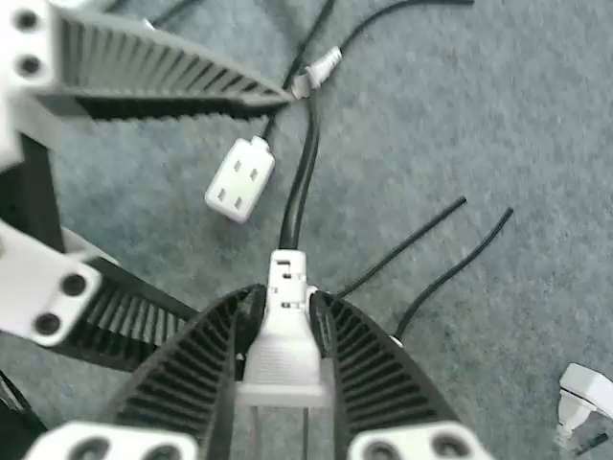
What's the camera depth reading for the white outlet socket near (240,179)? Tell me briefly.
0.286 m or so.

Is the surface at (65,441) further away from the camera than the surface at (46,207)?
No.

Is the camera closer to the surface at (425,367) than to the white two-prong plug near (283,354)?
No.

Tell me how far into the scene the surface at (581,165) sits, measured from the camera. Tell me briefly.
The camera is 0.342 m from the surface at (581,165).

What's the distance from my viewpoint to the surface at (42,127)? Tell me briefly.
0.105 m, roughly.

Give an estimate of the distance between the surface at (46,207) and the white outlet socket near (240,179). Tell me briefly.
I get 0.184 m.

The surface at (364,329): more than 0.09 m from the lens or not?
Yes.

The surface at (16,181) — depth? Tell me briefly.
0.098 m.

